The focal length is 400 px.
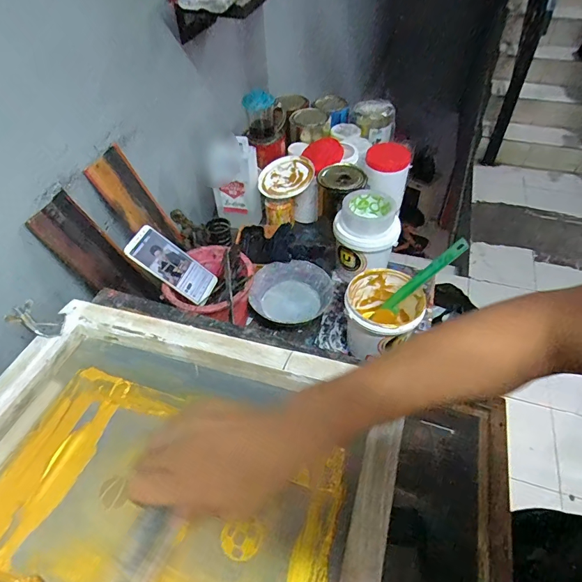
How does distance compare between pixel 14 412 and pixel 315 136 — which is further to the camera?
pixel 315 136

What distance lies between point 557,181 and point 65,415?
270.2 cm

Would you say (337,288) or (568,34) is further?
(568,34)

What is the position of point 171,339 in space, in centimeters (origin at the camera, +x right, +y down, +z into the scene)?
(-14.9, 6.0, 49.2)

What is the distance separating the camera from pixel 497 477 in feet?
1.457

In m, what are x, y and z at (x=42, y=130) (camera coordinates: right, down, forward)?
(-0.396, -0.255, 0.631)

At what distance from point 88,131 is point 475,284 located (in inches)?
70.25

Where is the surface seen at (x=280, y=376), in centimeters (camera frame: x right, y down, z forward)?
(-1.2, 9.9, 45.8)

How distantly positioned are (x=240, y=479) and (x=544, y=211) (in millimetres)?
2447

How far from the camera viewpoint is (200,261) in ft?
2.423

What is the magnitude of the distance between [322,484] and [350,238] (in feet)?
1.543

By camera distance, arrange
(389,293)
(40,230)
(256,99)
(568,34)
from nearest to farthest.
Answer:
1. (40,230)
2. (389,293)
3. (256,99)
4. (568,34)

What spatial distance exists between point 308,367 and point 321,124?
0.804 m

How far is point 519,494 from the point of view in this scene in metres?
1.289

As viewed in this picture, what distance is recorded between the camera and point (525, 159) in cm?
231.9

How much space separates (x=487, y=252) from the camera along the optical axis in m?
1.958

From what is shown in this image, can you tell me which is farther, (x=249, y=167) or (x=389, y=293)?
(x=249, y=167)

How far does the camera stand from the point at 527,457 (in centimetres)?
132.7

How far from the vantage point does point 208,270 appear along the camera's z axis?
0.738 metres

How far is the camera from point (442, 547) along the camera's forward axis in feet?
1.499

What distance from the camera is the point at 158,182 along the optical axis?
844 mm

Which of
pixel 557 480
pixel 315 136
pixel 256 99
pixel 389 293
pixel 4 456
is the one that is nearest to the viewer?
pixel 4 456

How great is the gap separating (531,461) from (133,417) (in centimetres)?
138.0
